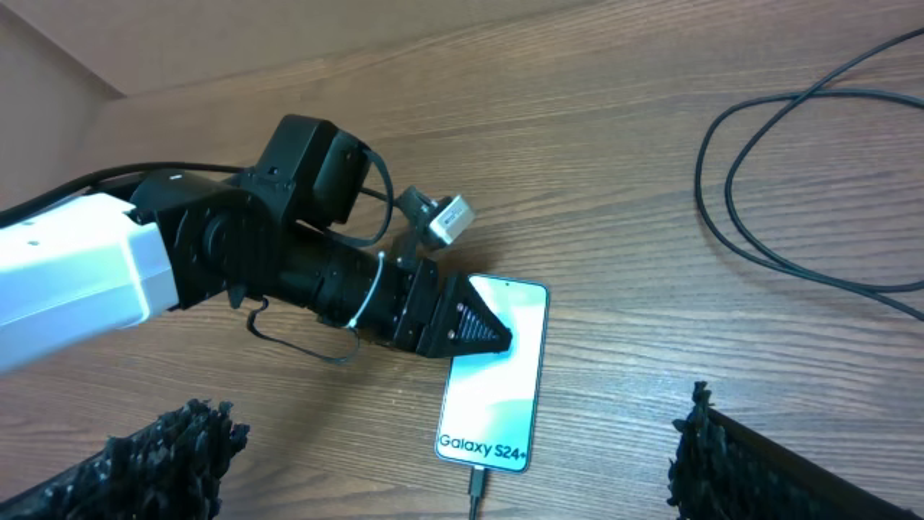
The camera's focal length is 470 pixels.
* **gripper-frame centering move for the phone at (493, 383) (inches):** right: 1.1; down: 7.6
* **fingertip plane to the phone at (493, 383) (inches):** 9.8
